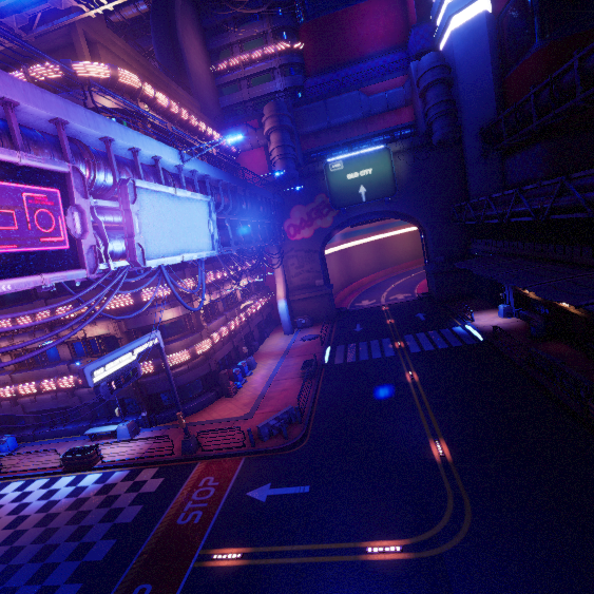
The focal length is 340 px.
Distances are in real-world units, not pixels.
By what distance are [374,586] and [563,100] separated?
102ft

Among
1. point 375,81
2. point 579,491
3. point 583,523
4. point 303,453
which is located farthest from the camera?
point 375,81

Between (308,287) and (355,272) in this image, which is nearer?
(308,287)

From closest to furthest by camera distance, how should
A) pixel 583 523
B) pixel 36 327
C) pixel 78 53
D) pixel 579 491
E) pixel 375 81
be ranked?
1. pixel 583 523
2. pixel 579 491
3. pixel 78 53
4. pixel 36 327
5. pixel 375 81

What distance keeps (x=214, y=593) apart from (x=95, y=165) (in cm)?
1450

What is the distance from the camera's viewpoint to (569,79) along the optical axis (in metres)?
20.4

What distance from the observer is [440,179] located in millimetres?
37435

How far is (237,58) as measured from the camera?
47.0 meters

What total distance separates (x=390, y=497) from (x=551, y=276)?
45.3ft

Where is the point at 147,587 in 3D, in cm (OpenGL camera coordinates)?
(-519, -1007, -1175)

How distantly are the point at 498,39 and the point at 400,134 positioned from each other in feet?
38.1

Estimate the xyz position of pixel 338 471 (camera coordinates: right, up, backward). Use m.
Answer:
(1.89, -7.94, -15.29)

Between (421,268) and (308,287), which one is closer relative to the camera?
(308,287)

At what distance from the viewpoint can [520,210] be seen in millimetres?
21899

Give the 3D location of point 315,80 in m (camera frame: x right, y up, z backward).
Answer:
(2.64, 29.71, -46.60)

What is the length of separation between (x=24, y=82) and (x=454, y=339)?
94.8ft

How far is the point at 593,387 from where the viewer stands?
15574mm

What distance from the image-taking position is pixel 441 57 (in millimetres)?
33368

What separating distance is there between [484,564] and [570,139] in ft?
99.7

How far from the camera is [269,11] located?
46122mm

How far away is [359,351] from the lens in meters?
29.7

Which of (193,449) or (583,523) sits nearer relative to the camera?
(583,523)

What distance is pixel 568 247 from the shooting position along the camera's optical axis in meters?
19.9
